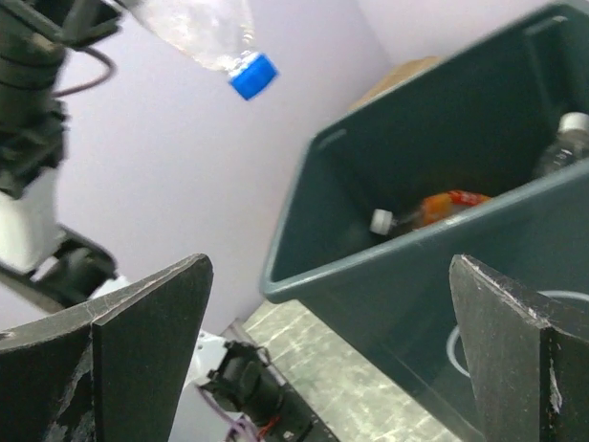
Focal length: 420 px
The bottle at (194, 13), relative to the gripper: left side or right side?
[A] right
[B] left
B
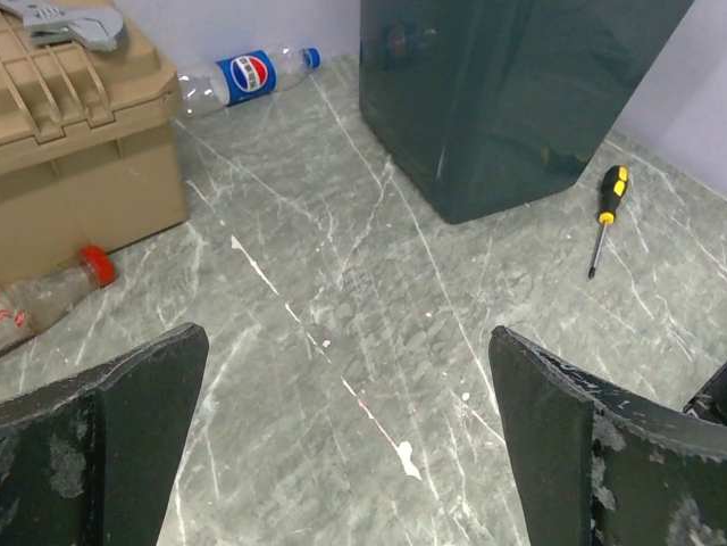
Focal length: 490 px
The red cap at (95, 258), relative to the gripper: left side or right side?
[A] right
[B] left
B
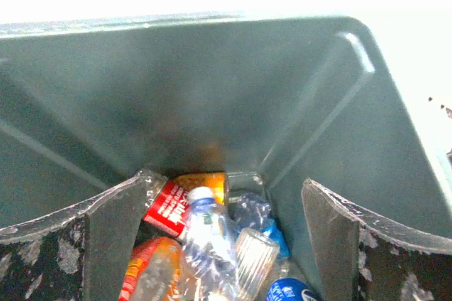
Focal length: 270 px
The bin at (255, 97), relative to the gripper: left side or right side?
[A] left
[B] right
B
